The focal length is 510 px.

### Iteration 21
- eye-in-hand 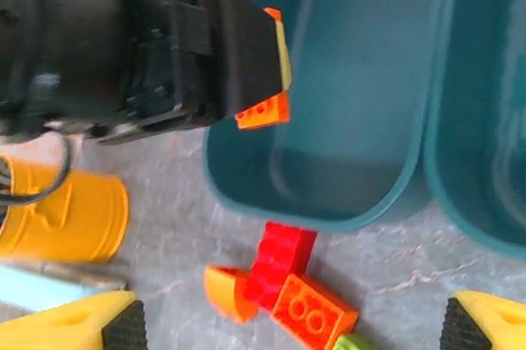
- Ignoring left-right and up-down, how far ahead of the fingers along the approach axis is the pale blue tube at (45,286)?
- Roughly 28.0 centimeters.

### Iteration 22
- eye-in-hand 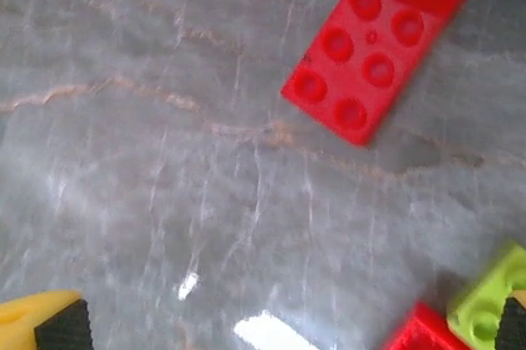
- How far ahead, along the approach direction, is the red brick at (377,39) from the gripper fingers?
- Roughly 8.6 centimeters.
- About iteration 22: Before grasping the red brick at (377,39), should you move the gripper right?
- Yes
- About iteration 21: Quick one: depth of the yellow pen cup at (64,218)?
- 44.8 centimeters from the camera.
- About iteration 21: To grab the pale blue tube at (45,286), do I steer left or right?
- That's left.
